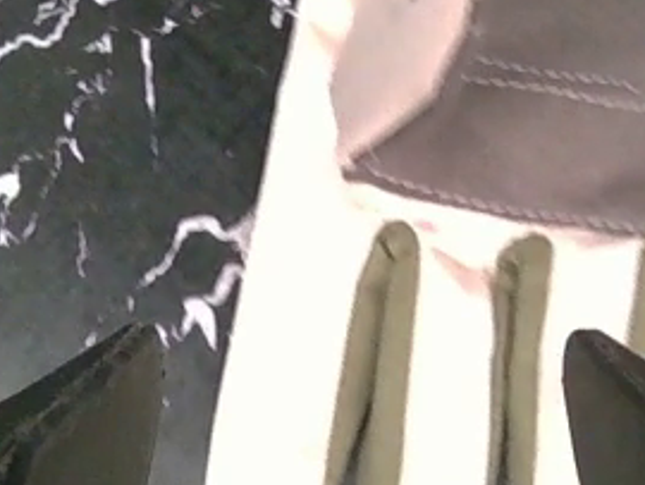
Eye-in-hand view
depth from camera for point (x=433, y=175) 8.8 in
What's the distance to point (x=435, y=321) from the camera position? 9.0 in
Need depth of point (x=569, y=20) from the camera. 8.5 in
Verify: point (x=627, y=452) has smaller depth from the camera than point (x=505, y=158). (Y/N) Y
